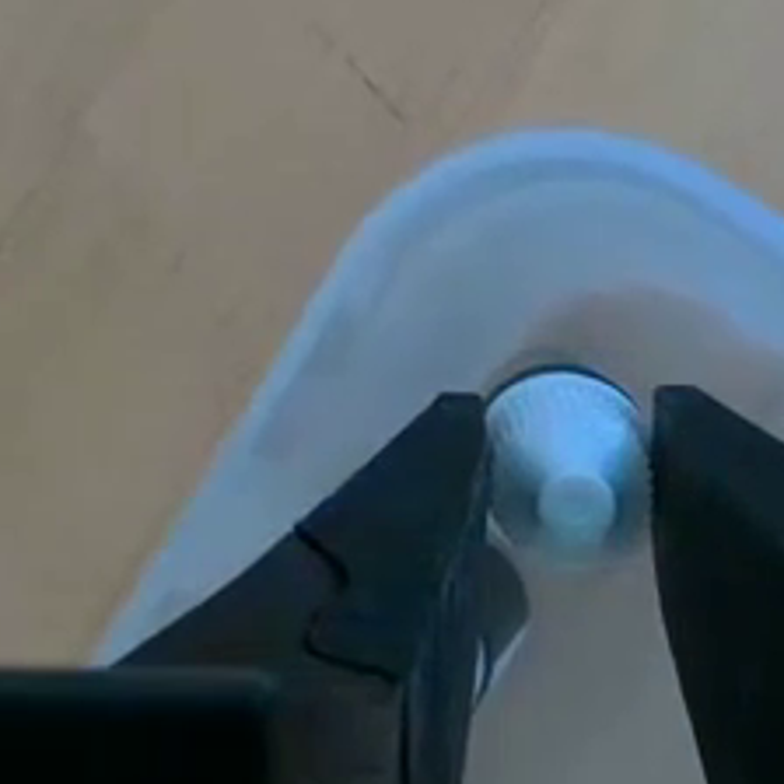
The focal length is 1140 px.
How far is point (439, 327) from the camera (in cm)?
15.0
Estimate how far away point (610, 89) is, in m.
0.147
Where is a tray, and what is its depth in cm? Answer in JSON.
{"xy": [533, 187], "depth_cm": 14.8}
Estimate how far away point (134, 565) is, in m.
0.158
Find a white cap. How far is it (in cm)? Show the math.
Location: (565, 470)
Endpoints: (567, 365), (567, 568)
Size in pixels = 568 - 365 = 203 px
Actual size: about 1.9 cm
Distance from the camera = focal length * actual size / size in pixels = 1140 * 1.9 / 203 = 10.7 cm
